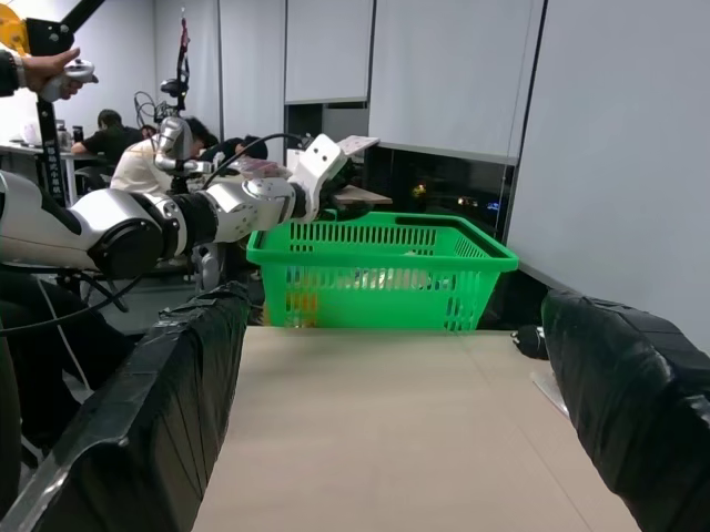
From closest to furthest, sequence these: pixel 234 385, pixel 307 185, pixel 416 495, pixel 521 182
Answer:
pixel 234 385 < pixel 416 495 < pixel 307 185 < pixel 521 182

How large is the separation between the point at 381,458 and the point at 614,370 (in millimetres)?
369

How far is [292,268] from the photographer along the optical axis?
62.9 centimetres

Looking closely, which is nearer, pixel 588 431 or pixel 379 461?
pixel 588 431

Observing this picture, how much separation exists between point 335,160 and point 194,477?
0.495 m

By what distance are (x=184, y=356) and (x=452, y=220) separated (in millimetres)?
793

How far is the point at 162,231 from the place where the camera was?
0.383m

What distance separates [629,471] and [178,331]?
77 mm

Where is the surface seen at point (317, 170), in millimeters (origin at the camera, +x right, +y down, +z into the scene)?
(-39, -120, 541)

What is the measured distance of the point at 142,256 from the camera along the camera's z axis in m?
0.372

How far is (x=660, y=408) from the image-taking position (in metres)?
0.063

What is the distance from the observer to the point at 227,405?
0.087m

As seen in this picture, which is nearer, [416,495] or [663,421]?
[663,421]

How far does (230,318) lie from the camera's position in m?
0.088

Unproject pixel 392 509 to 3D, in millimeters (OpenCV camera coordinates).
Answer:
(35, 196, 348)

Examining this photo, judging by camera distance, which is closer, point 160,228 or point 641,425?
point 641,425

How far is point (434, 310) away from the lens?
25.69 inches

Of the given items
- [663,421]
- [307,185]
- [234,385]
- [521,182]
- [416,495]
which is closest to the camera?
[663,421]

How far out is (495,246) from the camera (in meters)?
0.677

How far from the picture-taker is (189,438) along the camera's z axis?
0.219 feet

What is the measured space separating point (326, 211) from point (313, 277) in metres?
0.103

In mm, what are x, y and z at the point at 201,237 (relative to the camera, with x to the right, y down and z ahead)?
(-145, -28, 426)

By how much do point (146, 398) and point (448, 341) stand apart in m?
0.604
